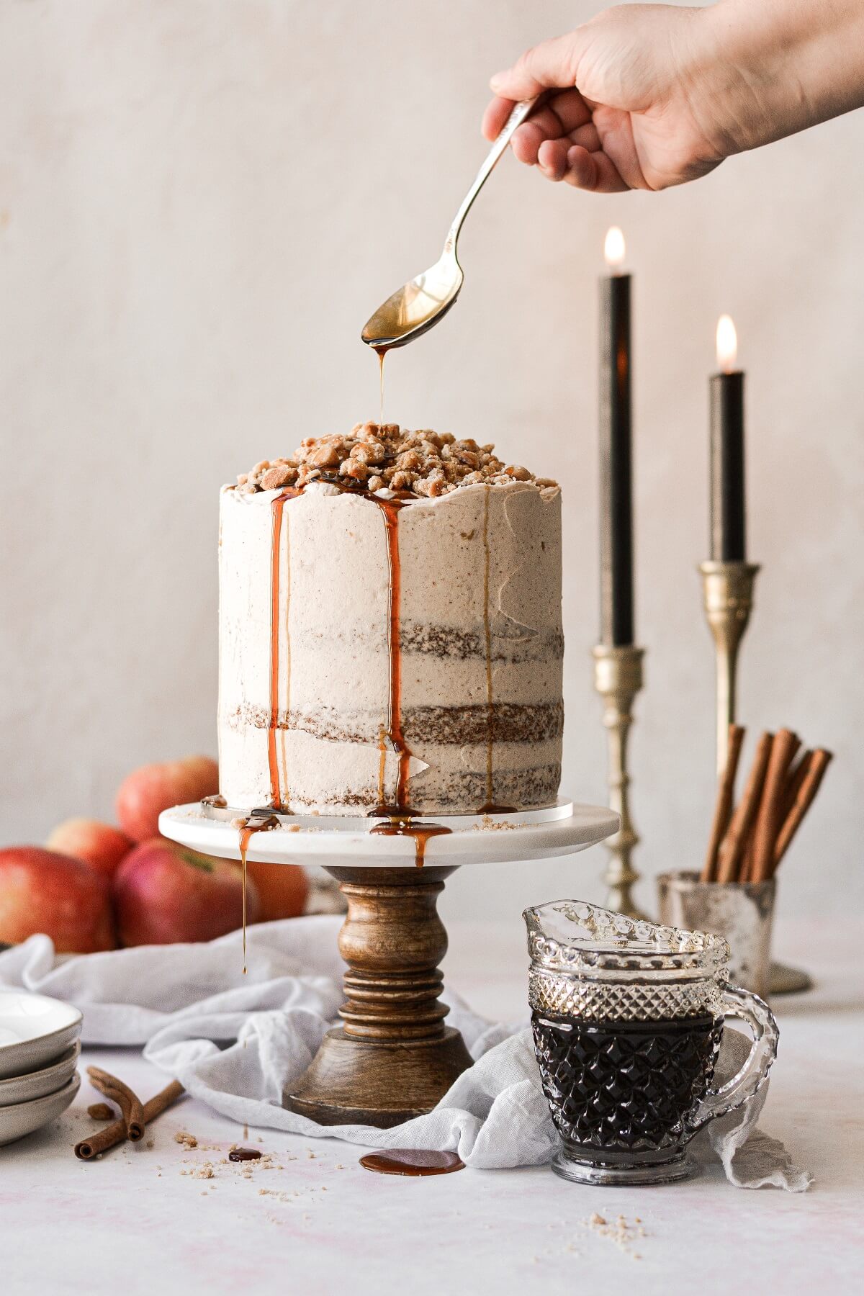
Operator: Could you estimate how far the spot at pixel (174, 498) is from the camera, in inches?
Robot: Around 66.9 inches.
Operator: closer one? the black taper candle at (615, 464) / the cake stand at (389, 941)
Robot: The cake stand.
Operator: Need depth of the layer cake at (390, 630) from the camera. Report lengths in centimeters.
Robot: Around 99.1 centimeters.
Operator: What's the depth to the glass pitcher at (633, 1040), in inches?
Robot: Around 35.9 inches.
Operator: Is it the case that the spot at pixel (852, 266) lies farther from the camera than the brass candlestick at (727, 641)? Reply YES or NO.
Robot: YES.
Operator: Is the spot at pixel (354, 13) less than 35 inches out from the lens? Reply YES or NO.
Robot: NO.
